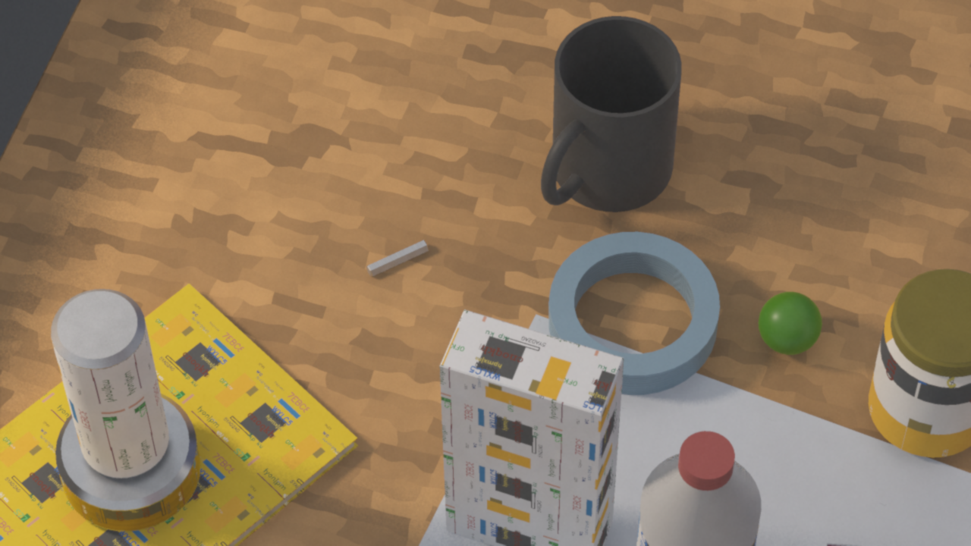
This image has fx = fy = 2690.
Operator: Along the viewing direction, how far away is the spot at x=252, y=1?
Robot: about 1.86 m
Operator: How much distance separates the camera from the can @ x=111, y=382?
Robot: about 1.51 m
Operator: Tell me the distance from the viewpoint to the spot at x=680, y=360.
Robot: about 1.67 m
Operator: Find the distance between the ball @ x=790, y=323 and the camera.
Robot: about 1.67 m
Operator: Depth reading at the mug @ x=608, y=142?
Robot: about 1.70 m
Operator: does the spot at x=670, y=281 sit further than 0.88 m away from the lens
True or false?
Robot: true
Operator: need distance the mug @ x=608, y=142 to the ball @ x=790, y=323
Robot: about 0.16 m
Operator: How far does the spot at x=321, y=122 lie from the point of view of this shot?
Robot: about 1.81 m
